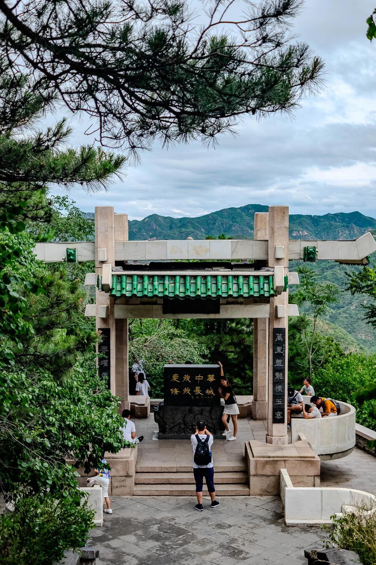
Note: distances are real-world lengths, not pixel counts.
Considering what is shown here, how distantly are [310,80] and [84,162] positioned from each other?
2.71 meters

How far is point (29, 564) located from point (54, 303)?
3083 millimetres

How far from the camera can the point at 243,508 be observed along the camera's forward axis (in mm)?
10901

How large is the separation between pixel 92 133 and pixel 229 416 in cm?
924

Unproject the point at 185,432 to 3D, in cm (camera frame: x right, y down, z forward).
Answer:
(-6, 337, 1388)

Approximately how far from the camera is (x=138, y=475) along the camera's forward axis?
1190 centimetres

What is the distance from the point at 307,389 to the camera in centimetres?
1631

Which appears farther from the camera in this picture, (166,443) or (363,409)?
(363,409)

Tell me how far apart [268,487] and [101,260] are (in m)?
5.34

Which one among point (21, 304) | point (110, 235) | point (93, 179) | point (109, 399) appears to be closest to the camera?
point (21, 304)

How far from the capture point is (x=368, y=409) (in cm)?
1669

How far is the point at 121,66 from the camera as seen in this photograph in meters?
6.05

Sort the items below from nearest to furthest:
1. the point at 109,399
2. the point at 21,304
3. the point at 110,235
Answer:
the point at 21,304
the point at 109,399
the point at 110,235

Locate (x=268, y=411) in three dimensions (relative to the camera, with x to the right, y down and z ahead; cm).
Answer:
(159, 256, 1224)

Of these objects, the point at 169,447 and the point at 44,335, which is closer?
the point at 44,335

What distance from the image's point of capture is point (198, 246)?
12125mm

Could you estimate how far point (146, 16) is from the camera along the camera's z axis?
5.90 meters

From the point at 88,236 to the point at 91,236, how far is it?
3.19 feet

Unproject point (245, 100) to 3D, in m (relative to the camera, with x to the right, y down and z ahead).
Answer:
(0.59, -1.85, 6.34)

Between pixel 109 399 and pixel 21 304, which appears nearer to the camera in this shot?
pixel 21 304

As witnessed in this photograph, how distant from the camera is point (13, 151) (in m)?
6.89

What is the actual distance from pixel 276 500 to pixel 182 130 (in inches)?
290

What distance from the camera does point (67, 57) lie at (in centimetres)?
597
